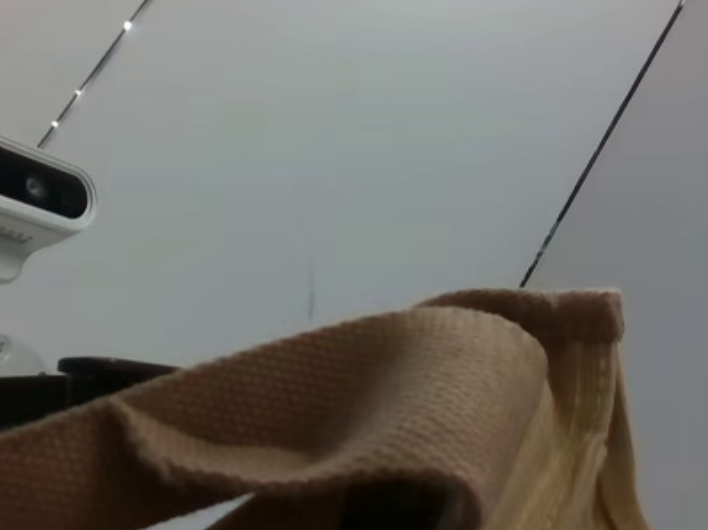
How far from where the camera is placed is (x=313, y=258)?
88.3cm

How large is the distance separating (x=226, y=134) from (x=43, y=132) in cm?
14.0

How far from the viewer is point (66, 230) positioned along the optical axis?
0.323 metres

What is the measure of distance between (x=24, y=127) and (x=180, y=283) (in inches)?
6.45

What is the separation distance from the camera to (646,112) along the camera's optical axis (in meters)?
0.945

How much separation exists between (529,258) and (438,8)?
0.235 meters

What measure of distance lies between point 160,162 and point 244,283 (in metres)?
0.116

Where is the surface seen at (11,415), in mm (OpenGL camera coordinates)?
(-77, -34, -245)

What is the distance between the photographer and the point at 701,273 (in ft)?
2.561

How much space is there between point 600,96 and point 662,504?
1.381 ft

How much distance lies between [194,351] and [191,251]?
3.08 inches

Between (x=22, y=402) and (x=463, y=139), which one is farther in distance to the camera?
(x=463, y=139)

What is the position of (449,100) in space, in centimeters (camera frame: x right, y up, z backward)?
(8.2, 14.1, -92.5)

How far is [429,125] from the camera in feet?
3.014

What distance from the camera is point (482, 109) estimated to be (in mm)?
937

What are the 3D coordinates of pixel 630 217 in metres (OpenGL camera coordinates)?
(0.225, 0.038, -0.880)

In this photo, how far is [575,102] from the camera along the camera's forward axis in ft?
3.195

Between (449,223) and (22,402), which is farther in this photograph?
(449,223)

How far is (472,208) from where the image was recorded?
3.079 ft

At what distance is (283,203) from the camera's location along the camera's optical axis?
87.0 centimetres
